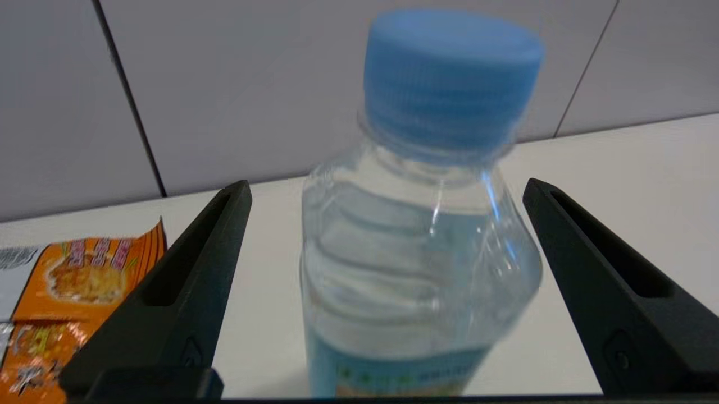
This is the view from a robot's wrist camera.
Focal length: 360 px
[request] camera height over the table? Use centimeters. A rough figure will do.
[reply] 19 centimetres
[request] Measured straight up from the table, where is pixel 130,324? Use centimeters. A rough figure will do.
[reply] 13 centimetres
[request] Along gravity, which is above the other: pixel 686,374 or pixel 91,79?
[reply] Pixel 686,374
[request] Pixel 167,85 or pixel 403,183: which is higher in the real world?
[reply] Pixel 167,85
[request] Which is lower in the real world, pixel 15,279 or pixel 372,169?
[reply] Pixel 372,169
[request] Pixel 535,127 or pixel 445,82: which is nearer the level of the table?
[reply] Pixel 535,127
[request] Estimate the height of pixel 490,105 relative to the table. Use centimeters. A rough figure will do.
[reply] 5 centimetres
